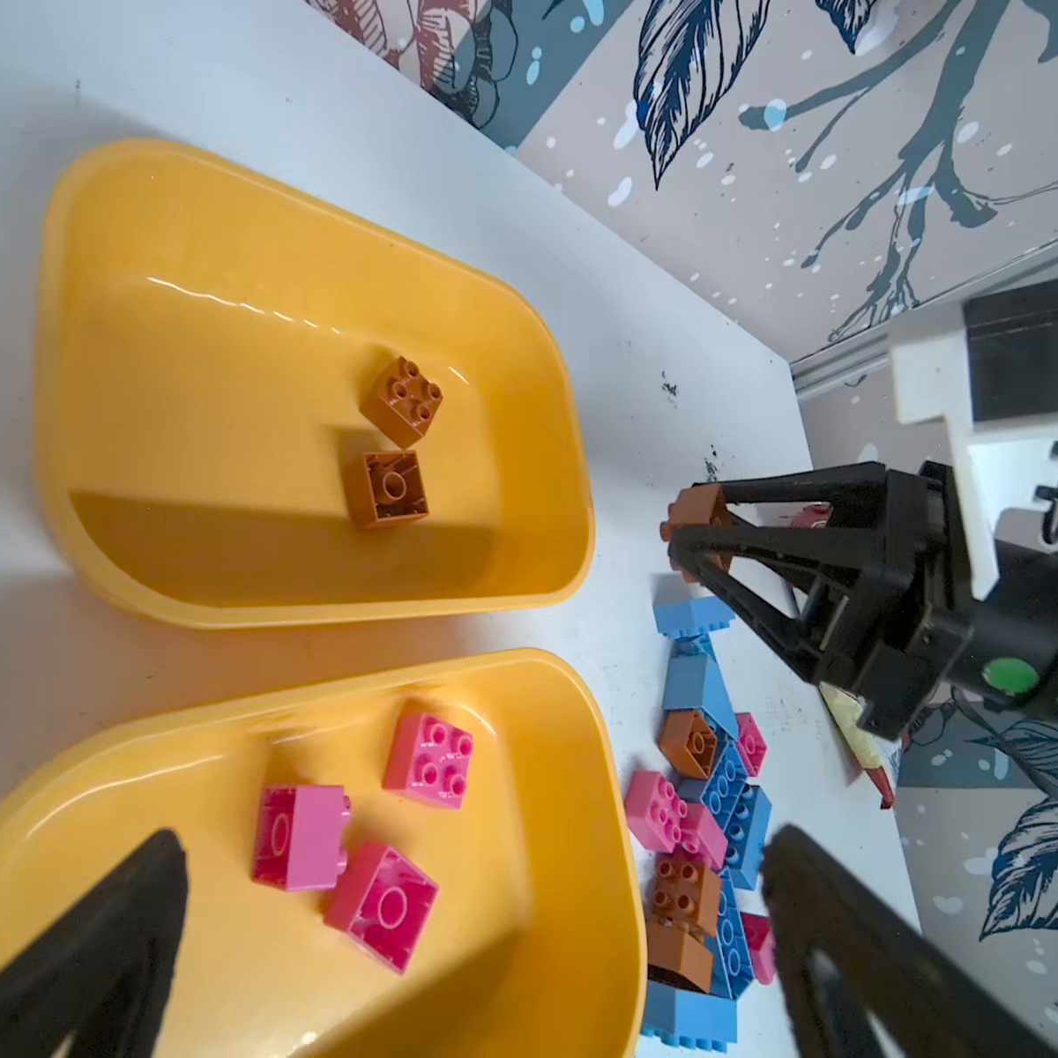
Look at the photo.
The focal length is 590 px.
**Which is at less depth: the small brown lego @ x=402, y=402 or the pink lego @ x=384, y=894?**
the pink lego

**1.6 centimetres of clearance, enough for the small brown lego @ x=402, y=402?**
nope

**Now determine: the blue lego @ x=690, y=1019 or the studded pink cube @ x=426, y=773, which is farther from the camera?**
the blue lego

